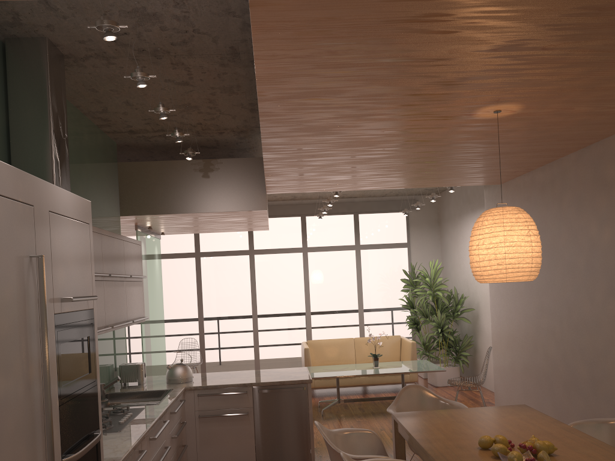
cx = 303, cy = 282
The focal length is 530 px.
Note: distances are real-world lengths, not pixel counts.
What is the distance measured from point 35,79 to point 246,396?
3104 millimetres

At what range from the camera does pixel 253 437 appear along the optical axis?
4.99m

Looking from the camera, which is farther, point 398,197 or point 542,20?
point 398,197

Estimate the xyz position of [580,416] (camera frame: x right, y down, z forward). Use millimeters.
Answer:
(2363, 1153, 4526)

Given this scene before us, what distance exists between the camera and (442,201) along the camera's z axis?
10.0 meters

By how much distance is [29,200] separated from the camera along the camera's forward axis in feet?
6.49

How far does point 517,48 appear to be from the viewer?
2317mm

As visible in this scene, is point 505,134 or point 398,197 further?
point 398,197

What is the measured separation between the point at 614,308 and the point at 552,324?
94 centimetres

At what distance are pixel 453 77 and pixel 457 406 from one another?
2870mm

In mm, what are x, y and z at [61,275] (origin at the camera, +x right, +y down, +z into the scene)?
(-1022, -26, 2238)

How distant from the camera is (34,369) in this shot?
1947 millimetres

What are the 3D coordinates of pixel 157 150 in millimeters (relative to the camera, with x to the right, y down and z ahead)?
(-1652, -1491, 6003)

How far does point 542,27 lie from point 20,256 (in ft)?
7.16

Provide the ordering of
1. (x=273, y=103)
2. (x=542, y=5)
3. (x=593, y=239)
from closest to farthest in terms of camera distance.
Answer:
(x=542, y=5) → (x=273, y=103) → (x=593, y=239)

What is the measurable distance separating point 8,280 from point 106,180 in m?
3.69

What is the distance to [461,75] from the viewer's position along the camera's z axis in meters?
2.59

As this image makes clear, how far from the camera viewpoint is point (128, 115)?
15.6 feet

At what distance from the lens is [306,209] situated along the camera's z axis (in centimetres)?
1012

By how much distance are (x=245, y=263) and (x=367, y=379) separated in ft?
10.9

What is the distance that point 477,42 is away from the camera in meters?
2.23

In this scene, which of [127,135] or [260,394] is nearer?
[260,394]

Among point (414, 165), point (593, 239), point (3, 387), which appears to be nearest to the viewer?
point (3, 387)
